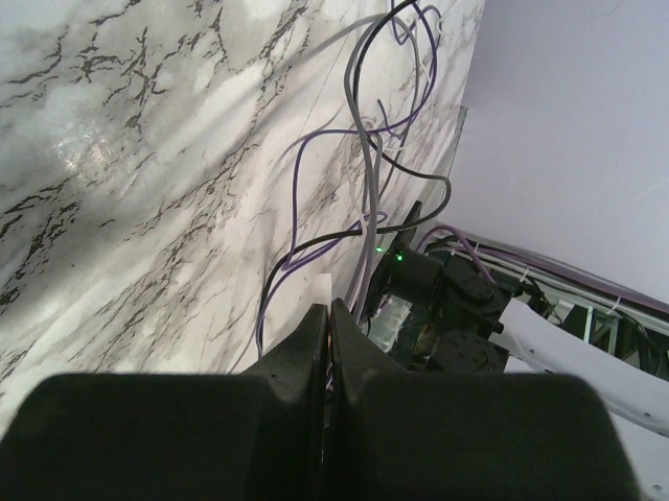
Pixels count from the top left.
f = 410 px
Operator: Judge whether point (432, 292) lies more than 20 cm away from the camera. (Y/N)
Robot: Y
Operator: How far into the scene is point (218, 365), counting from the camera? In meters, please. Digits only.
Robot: 0.213
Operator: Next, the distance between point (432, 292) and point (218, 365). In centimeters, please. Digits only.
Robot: 30.9
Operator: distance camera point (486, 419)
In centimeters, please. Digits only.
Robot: 3.1
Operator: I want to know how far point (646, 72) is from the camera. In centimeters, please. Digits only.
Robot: 50.8
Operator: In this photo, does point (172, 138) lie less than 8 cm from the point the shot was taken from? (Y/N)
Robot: N
